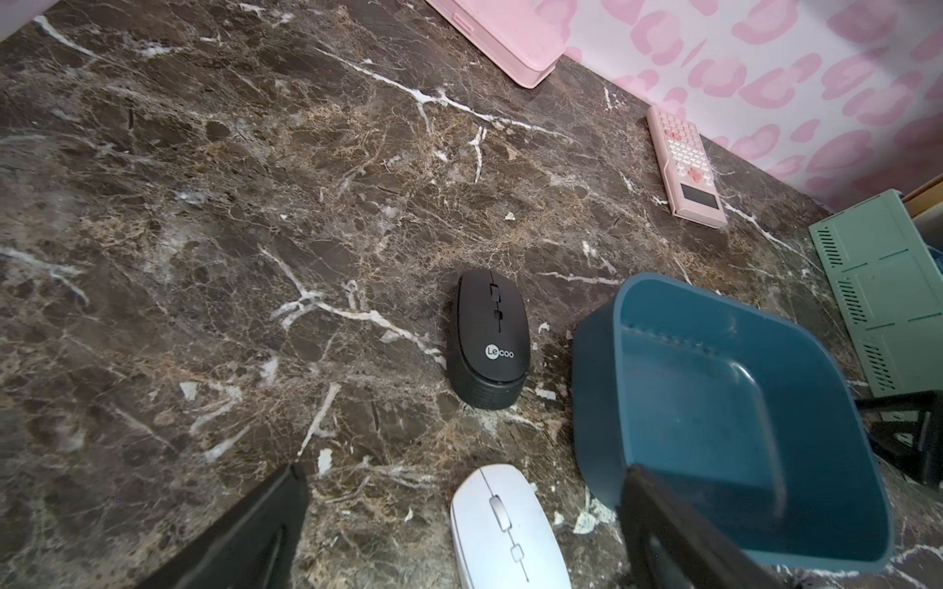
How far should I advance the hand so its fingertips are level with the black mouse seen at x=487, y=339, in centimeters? Projected onto the approach axis, the distance from the fingertips to the black mouse seen at x=487, y=339 comes to 12.1cm.
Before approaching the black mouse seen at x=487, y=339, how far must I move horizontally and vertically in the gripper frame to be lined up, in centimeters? The sideways and vertical offset from the gripper's axis to the black mouse seen at x=487, y=339 is 1.8cm to the right and 3.7cm down.
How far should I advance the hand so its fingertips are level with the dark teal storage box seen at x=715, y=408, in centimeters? Projected onto the approach axis, the distance from the fingertips to the dark teal storage box seen at x=715, y=408 comes to 16.1cm.
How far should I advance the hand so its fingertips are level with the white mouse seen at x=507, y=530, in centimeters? Projected onto the approach axis, the distance from the fingertips to the white mouse seen at x=507, y=530 comes to 4.7cm.
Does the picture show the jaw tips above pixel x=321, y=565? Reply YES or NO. YES.
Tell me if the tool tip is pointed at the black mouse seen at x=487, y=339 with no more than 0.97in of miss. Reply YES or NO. NO.
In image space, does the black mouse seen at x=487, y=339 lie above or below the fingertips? The black mouse seen at x=487, y=339 appears above the fingertips in the picture.
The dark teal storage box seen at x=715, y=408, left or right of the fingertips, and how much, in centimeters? For the fingers to line up with the dark teal storage box seen at x=715, y=408, the hand should shift 23.2cm to the right.
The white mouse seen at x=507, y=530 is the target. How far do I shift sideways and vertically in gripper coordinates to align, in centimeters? The sideways and vertical offset from the gripper's axis to the white mouse seen at x=507, y=530 is 2.6cm to the right and 10.7cm down.
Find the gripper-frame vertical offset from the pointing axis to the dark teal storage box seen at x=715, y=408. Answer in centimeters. The gripper's vertical error to the dark teal storage box seen at x=715, y=408, expressed in its own frame, is 13.5cm down.
